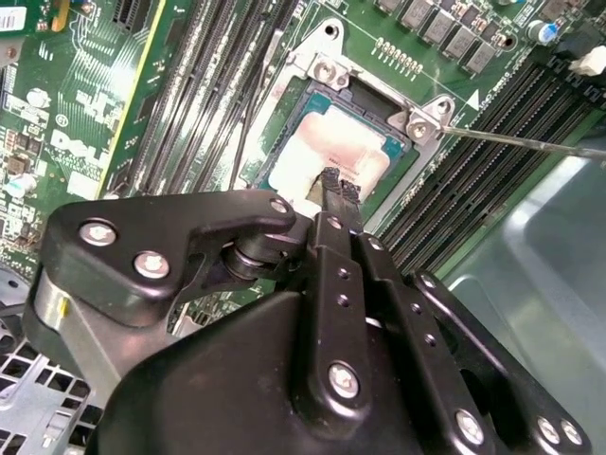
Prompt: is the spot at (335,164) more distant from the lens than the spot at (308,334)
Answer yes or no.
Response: Yes

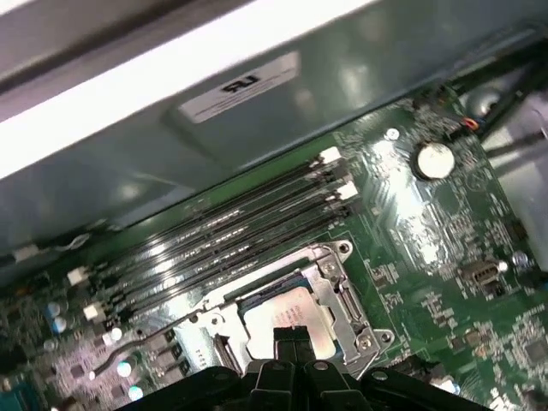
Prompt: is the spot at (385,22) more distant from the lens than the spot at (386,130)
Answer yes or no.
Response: No

